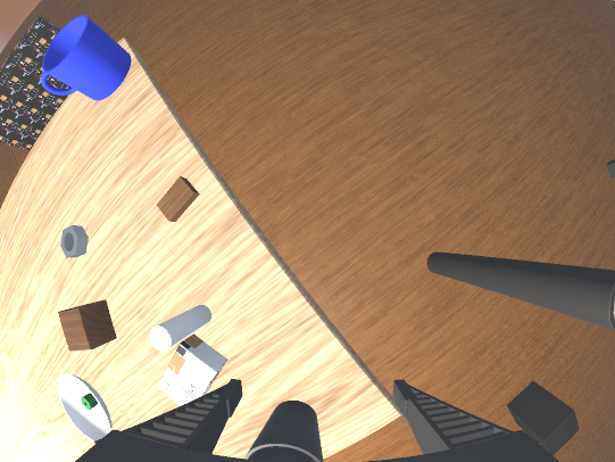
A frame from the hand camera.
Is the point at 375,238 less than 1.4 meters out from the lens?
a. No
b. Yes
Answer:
b
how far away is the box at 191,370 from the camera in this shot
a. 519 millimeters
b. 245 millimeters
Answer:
b
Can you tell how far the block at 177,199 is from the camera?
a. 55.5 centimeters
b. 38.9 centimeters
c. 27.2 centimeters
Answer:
c
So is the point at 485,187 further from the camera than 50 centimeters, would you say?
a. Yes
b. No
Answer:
a
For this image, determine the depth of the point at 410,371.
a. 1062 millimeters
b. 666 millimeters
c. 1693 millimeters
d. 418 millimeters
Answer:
a
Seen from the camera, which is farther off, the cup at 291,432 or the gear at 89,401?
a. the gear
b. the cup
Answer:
a
